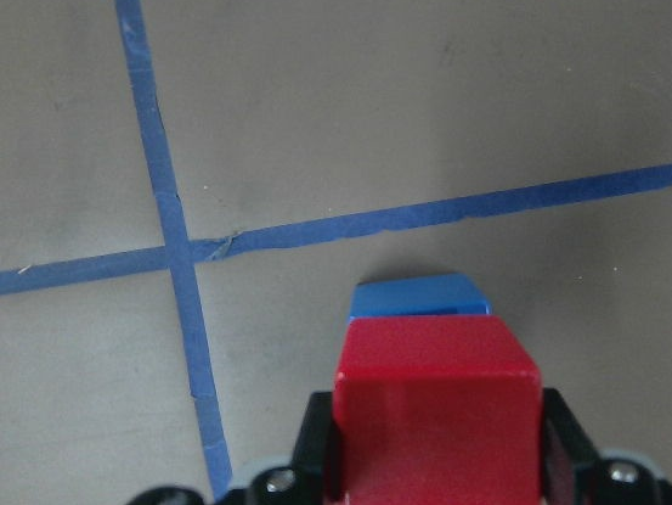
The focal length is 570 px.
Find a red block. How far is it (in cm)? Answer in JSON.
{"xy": [439, 396], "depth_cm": 13.3}
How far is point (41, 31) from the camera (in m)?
0.226
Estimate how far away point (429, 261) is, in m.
0.238
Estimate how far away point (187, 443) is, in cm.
24.3
